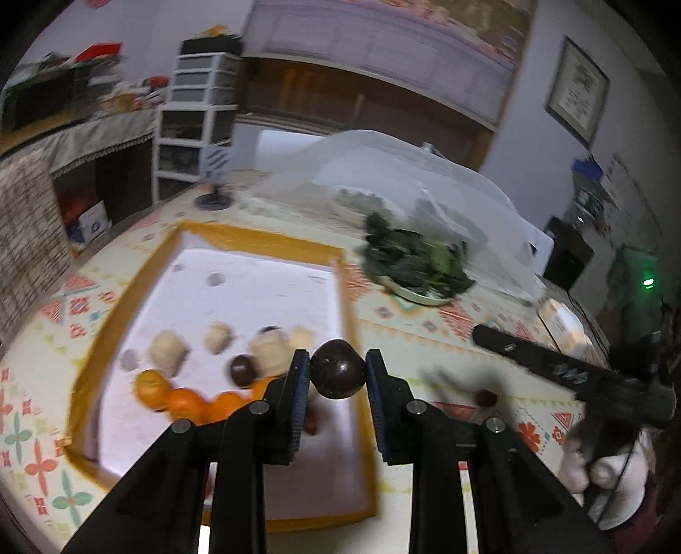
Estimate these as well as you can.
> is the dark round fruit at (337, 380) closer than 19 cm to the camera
yep
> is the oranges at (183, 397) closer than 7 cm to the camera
nope
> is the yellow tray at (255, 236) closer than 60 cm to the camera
yep
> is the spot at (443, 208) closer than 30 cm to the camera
nope
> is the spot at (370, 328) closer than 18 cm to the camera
nope
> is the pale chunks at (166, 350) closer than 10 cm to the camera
nope
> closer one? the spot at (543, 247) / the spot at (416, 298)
the spot at (416, 298)
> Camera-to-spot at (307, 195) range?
approximately 50 cm
